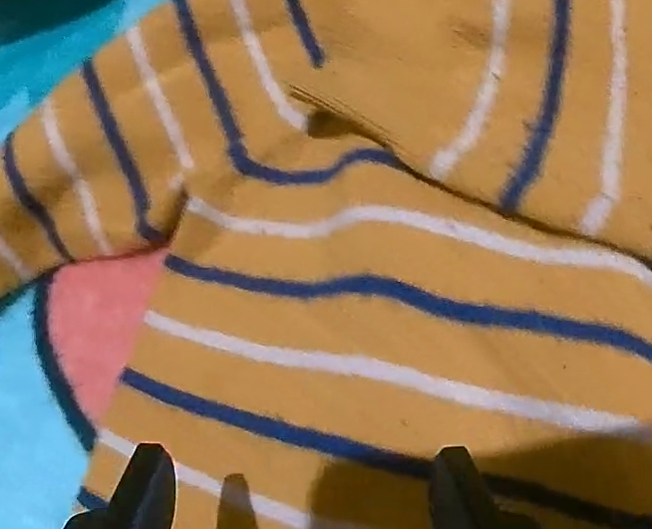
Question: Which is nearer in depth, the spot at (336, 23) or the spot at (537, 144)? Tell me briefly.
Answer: Looks like the spot at (537, 144).

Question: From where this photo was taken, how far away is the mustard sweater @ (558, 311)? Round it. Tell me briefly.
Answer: Estimated at 14 centimeters.

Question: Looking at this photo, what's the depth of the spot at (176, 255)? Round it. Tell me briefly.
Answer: About 19 centimeters from the camera.

